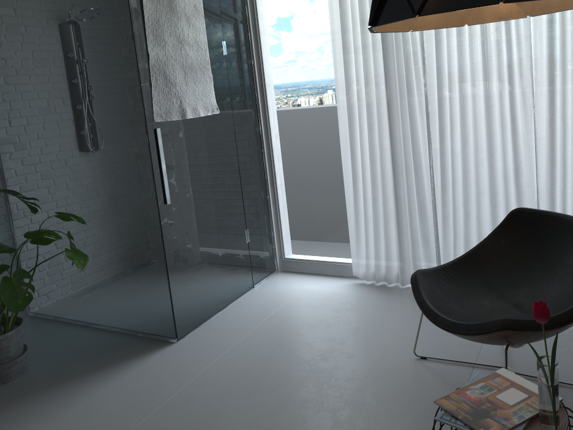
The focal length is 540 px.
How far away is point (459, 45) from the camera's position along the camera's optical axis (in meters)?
3.09

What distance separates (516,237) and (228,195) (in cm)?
183

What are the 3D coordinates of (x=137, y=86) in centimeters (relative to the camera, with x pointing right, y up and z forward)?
(-83, 71, 295)

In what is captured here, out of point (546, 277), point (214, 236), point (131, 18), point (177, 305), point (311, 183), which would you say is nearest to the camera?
point (546, 277)

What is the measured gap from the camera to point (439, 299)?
264 cm

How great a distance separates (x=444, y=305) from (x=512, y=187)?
3.50 feet

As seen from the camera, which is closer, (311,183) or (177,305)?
(177,305)

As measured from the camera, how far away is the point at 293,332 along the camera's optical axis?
129 inches

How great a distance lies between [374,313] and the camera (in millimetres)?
3388

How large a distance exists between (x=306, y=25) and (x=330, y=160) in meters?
0.97

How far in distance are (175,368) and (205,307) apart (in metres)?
0.57

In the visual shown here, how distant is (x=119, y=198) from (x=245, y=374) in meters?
1.26

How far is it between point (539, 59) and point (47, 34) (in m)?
2.88

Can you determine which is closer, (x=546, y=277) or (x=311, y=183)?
(x=546, y=277)

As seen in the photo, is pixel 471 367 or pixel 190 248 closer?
pixel 471 367

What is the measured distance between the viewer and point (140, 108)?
2.98 m

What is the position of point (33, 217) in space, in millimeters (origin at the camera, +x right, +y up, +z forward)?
(-1718, -12, 3699)

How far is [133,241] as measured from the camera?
3.27 m

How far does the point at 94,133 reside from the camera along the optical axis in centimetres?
321

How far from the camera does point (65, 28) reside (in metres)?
3.10

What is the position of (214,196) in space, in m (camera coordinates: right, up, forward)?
(-0.47, 0.12, 3.56)

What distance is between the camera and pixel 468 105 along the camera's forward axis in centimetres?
322

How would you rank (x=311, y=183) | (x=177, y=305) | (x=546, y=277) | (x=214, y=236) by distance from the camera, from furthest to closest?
(x=311, y=183)
(x=214, y=236)
(x=177, y=305)
(x=546, y=277)
